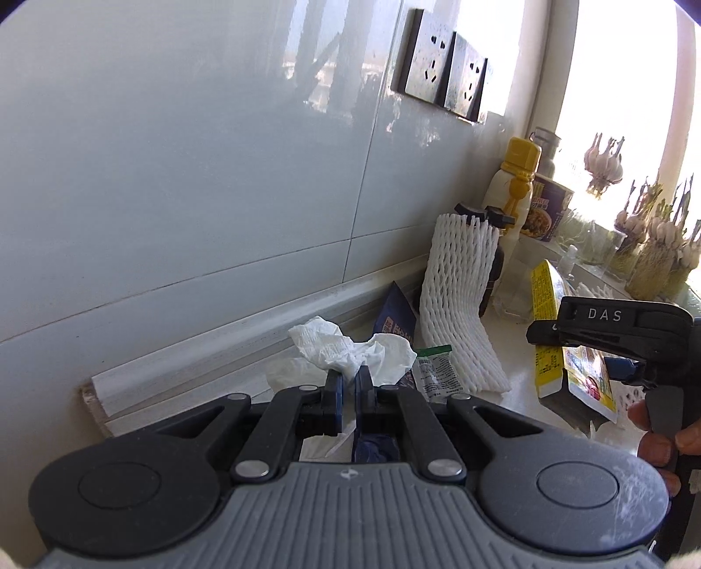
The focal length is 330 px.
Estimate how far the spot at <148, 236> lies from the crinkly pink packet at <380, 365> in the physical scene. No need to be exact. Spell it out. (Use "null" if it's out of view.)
null
how far between the spot at <463, 284> and the small green-topped sachet at <436, 370>
No need to be exact. Spell it out. (Use "null" if it's out of view.)
Ninety-nine millimetres.
Find a crumpled white tissue and give the pixel. (Use "null" if it's out of view.)
<346, 350>
